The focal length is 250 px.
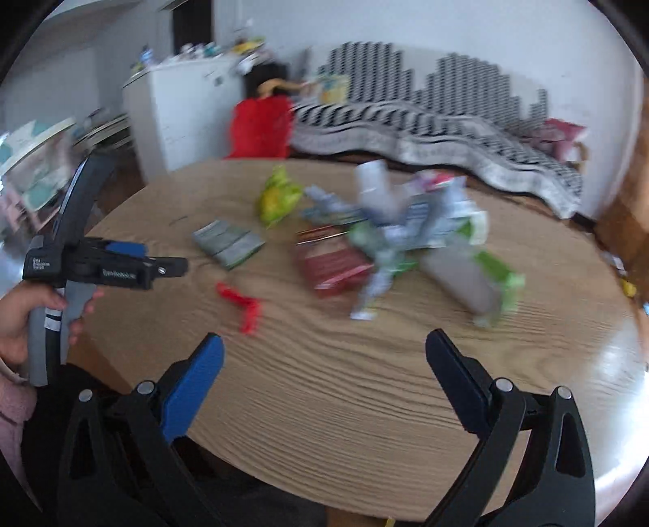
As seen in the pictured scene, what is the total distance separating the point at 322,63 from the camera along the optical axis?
121.4 cm

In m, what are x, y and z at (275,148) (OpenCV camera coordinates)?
(-0.226, -0.530, 1.009)

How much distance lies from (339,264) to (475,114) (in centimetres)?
144.2

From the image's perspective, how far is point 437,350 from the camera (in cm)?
9.4

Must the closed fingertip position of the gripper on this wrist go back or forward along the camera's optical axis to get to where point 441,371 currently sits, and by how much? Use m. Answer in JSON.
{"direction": "back", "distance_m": 0.041}

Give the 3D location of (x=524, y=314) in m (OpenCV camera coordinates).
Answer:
(0.242, 0.059, 0.229)

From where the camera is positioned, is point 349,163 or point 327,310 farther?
point 349,163

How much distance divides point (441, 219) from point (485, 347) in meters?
0.142

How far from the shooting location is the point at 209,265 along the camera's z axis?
29.7 centimetres

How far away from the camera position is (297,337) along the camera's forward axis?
8.90 inches

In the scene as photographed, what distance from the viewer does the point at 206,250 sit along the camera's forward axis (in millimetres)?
304

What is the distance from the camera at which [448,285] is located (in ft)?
0.788

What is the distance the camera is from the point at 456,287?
9.14 inches

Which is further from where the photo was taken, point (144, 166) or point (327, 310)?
point (144, 166)

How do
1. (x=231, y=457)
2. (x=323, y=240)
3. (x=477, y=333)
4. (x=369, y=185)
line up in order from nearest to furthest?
(x=231, y=457) → (x=477, y=333) → (x=323, y=240) → (x=369, y=185)

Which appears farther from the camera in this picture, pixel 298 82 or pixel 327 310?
pixel 298 82

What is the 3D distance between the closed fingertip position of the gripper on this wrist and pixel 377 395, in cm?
9.7

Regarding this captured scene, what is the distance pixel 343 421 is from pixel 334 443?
19mm

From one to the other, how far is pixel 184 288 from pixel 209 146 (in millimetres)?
1427

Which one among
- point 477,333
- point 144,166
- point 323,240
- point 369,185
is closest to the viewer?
point 477,333

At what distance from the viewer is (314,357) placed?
211mm

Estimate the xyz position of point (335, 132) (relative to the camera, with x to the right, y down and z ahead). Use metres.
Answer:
(0.041, -0.585, 0.977)

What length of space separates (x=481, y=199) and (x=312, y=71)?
57.43 inches

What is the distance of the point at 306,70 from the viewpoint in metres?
1.264

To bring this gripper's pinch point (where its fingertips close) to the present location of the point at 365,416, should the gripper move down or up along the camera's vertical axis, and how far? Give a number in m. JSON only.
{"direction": "down", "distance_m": 0.082}

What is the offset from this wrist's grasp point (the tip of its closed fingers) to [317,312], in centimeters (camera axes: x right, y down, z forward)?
(-1.0, 1.0, 11.7)

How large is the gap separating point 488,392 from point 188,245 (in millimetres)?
379
